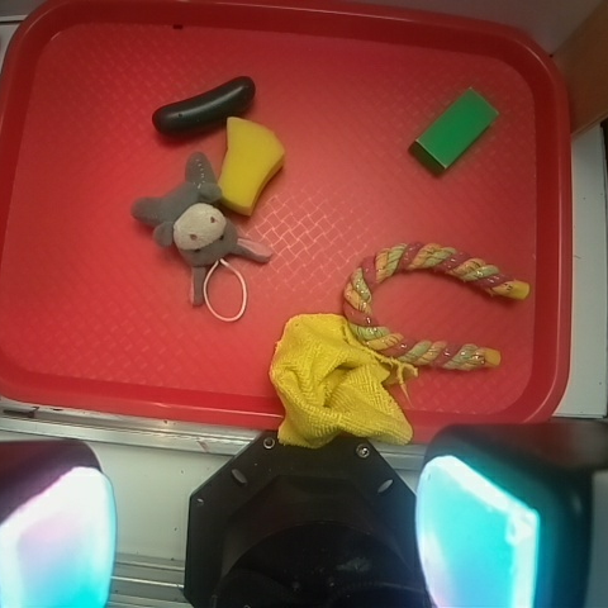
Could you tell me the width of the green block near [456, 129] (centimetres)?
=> 2.8 centimetres
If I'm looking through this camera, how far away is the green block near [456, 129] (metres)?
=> 0.281 metres
